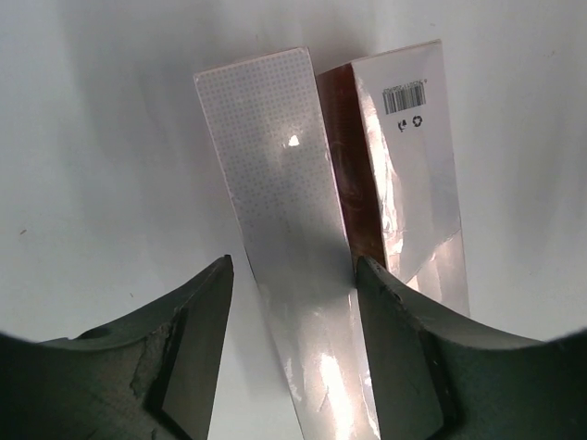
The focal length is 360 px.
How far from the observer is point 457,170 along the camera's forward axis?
22.6cm

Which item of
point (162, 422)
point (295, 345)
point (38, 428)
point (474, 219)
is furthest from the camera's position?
point (474, 219)

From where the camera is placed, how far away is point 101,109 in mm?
162

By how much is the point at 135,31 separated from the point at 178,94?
0.031m

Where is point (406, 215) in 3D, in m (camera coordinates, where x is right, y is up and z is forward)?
(0.049, 0.002, 0.156)

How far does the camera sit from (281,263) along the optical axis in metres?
0.140

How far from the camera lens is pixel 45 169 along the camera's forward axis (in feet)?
0.532

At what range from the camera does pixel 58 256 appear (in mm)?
172

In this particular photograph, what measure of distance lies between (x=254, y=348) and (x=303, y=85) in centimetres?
15.5

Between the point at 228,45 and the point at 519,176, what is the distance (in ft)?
0.670

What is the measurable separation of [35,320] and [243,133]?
0.144m

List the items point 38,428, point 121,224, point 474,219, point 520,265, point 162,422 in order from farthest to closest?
point 520,265, point 474,219, point 121,224, point 162,422, point 38,428

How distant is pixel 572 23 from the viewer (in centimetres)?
22.3

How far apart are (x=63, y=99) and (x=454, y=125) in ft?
0.676

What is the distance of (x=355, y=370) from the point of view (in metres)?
0.166

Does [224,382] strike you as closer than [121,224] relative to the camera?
No

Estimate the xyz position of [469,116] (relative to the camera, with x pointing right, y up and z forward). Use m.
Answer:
(0.108, 0.063, 0.218)

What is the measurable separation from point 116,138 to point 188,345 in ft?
0.382

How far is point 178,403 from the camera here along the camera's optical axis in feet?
0.275

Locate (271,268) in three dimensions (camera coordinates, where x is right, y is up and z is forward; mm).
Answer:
(-8, -19, 140)

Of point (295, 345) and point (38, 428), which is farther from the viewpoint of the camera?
point (295, 345)

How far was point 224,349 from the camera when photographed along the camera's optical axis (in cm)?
21.1
